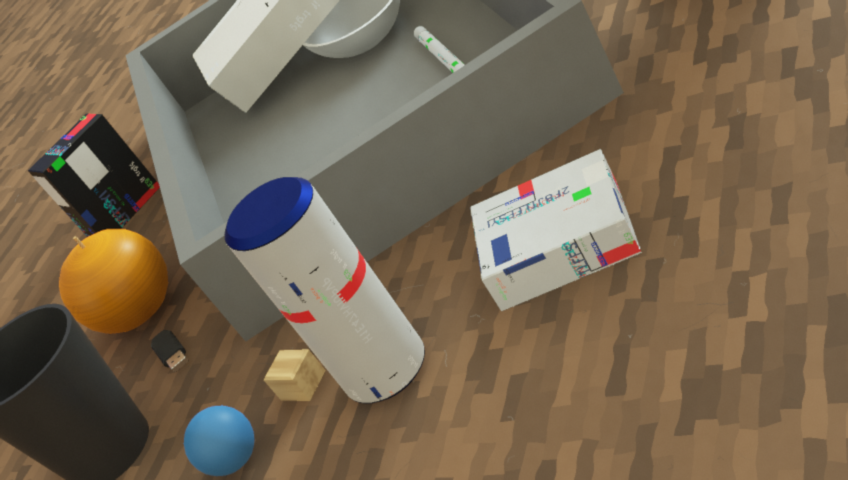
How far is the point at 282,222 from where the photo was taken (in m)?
0.54

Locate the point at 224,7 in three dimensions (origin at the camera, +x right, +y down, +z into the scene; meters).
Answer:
(-0.184, -0.214, 1.010)

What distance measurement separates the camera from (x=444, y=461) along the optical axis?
56.4cm

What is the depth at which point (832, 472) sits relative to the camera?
17.97 inches

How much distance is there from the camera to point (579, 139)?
713 millimetres

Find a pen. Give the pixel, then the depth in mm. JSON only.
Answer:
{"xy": [438, 49], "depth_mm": 867}

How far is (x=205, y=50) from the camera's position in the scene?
98.4 cm

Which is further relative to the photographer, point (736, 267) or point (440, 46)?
point (440, 46)

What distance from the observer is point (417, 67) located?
88.6cm

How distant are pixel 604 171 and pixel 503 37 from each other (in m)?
0.26

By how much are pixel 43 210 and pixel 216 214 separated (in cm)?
28.3

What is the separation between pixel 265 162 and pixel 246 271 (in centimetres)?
20.8

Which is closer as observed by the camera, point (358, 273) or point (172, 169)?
point (358, 273)

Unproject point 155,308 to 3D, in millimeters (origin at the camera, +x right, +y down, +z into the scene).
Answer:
(-193, 49, 789)

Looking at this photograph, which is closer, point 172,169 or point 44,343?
point 44,343

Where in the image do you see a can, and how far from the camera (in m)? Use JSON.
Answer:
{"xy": [325, 288], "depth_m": 0.565}

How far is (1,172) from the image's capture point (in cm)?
116.7

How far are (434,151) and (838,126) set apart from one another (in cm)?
24.3

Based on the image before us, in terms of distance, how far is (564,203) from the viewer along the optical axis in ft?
2.05
